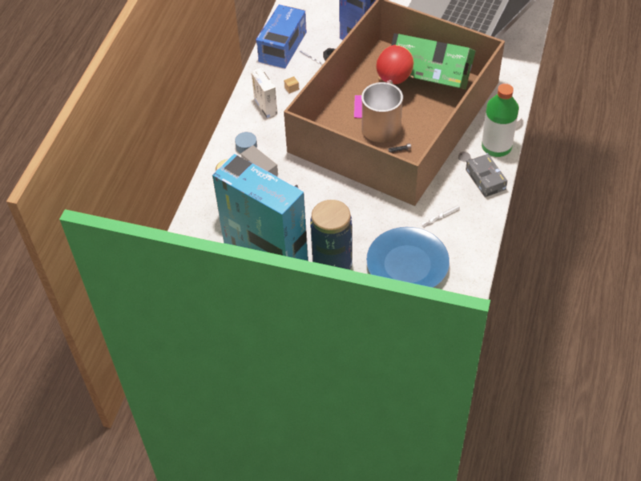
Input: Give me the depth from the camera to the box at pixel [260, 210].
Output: about 5.7 ft
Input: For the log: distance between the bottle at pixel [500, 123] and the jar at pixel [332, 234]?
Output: about 1.5 ft
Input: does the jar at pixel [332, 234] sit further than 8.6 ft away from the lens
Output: no
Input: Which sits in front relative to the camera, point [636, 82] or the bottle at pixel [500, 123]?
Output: the bottle at pixel [500, 123]
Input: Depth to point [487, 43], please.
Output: about 7.0 ft
